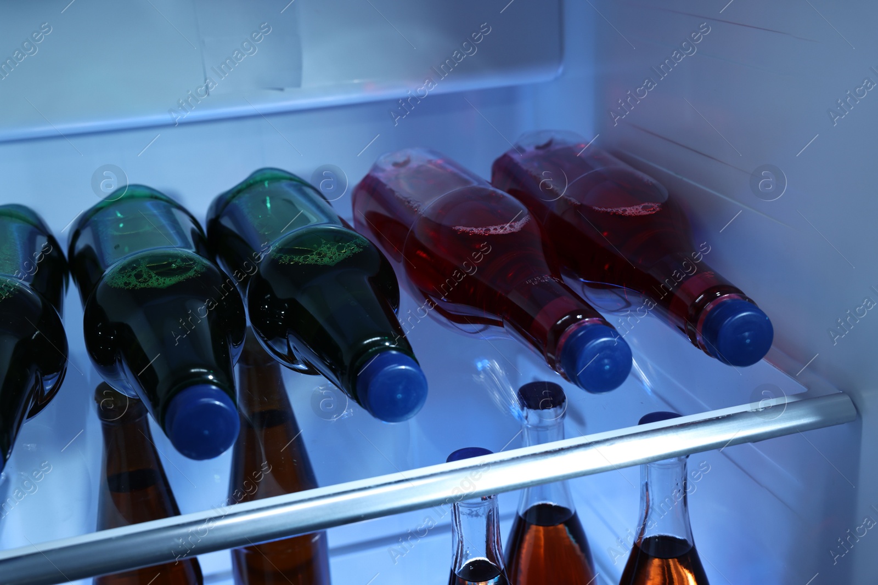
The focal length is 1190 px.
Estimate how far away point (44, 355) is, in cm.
54.7
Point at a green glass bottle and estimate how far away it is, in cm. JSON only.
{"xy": [161, 317], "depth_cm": 53.2}
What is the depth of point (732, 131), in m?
0.606
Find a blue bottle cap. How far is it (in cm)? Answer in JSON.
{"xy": [201, 422], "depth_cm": 46.7}
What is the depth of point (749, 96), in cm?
58.9
